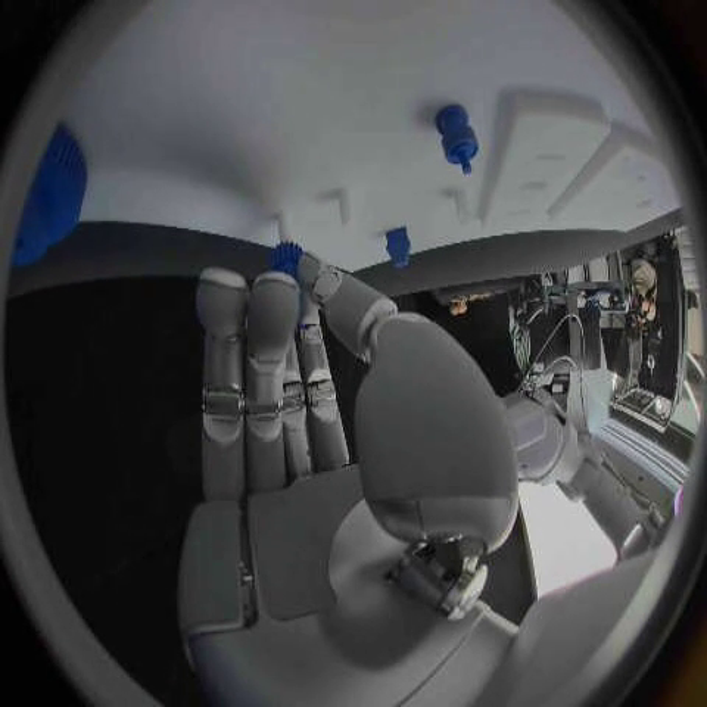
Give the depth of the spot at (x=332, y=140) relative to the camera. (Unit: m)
0.064
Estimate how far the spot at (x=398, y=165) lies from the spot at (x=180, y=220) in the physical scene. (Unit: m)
0.122
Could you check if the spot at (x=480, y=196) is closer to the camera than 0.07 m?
nope
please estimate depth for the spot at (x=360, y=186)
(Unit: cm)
9.7
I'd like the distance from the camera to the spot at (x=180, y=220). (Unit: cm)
8.0
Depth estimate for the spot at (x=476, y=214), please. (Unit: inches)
5.0
